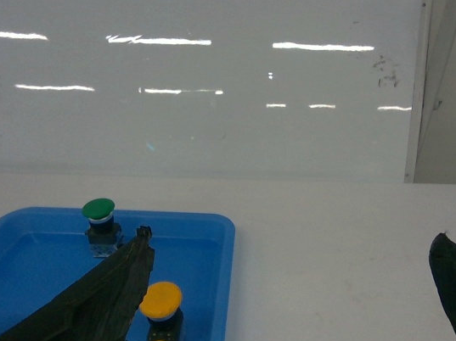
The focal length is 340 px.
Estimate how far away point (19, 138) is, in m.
0.638
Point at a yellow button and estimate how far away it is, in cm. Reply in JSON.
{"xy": [163, 297], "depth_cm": 31.3}
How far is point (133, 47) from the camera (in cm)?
59.9
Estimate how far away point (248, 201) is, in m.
0.584
